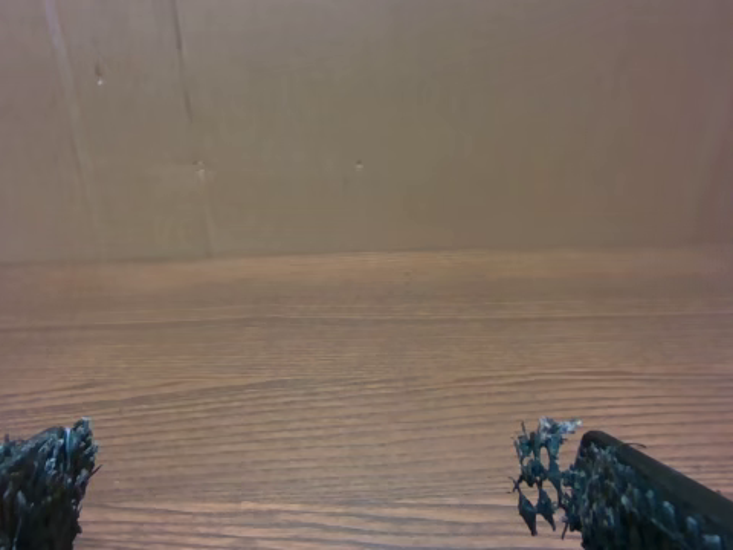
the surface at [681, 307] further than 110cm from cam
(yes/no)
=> no
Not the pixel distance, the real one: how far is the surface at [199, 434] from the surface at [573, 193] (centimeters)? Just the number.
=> 50.3
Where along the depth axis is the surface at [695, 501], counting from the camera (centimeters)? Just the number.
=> 7.0
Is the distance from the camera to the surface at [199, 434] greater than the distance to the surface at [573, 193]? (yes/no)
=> no
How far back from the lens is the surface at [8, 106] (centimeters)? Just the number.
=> 54.5
